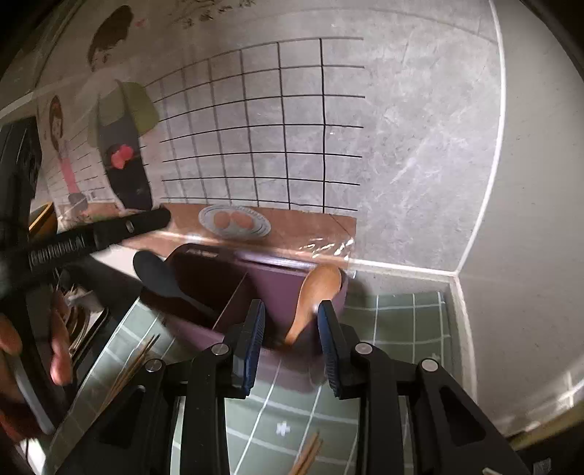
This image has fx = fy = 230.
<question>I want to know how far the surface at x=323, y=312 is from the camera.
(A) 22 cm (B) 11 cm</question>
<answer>B</answer>
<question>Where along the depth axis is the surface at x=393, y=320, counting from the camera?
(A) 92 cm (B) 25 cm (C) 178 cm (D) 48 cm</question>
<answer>B</answer>
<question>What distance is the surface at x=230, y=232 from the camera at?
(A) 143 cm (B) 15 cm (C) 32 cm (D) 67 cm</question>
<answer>C</answer>
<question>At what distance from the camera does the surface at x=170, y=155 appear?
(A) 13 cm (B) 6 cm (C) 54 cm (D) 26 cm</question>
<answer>D</answer>
